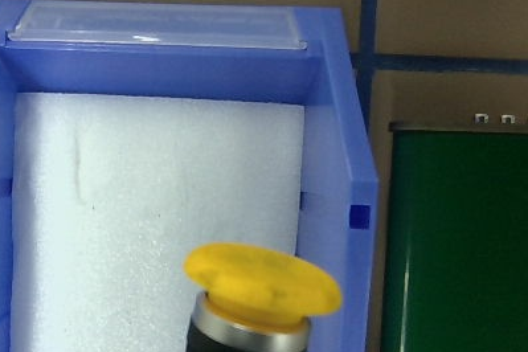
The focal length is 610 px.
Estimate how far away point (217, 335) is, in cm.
14.1
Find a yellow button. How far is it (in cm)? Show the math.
Location: (260, 287)
Endpoints: (185, 271), (339, 305)
Apparent size = √((339 − 185)² + (305 − 271)²) = 158 px
Actual size ≈ 3.7 cm
Distance from the camera = focal length × actual size / apparent size = 610 × 3.7 / 158 = 14.3 cm
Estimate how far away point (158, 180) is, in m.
0.365
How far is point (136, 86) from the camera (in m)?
0.361
